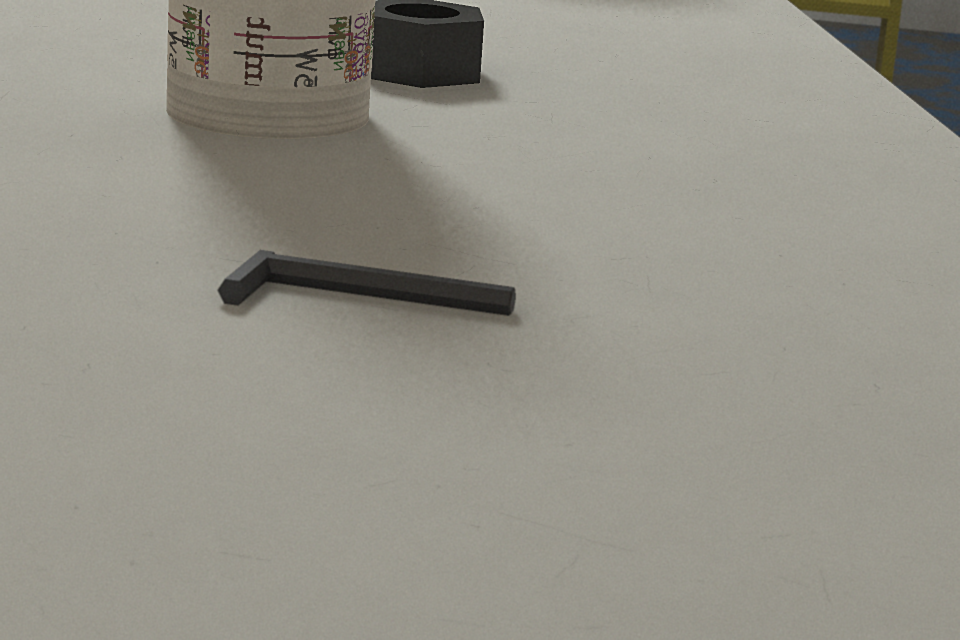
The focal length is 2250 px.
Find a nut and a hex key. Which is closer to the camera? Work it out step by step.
Nut: at (427, 43), depth ≈ 70.7 cm
Hex key: at (364, 283), depth ≈ 50.6 cm
Depths: 50.6 < 70.7
Closer to the camera: hex key
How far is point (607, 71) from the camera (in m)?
0.755
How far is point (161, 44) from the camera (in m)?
0.747
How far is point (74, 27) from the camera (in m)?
0.763
